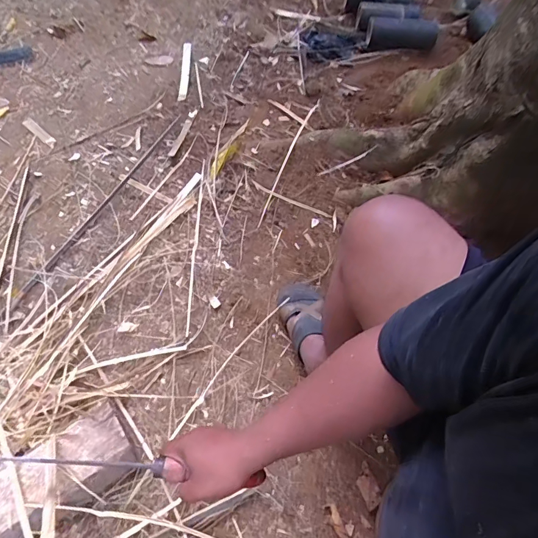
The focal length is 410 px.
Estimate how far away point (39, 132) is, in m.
1.206
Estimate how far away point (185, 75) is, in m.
1.384
